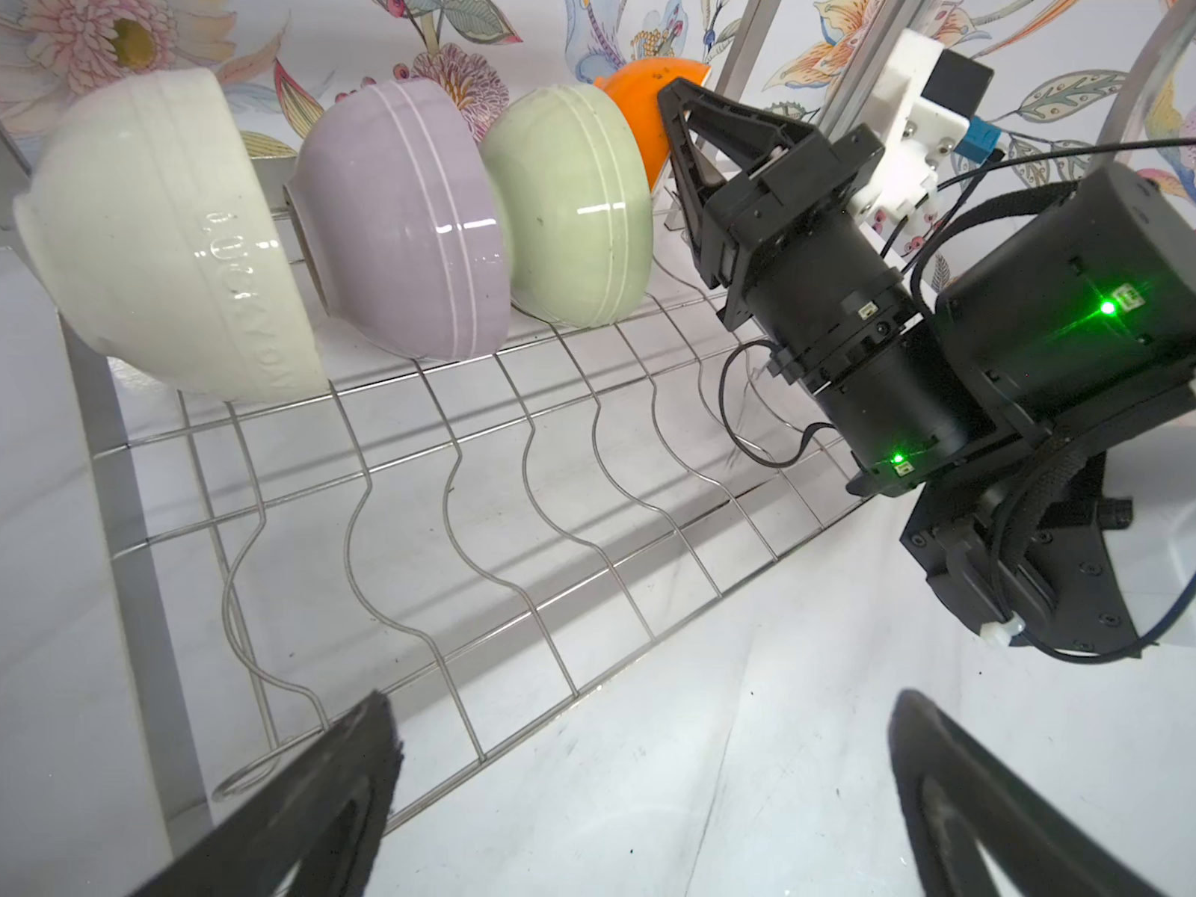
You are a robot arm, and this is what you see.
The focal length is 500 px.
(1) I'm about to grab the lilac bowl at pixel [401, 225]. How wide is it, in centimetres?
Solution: 7
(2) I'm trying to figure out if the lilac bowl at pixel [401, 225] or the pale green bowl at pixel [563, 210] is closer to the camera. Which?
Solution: lilac bowl
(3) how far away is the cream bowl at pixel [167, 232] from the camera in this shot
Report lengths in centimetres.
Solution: 15
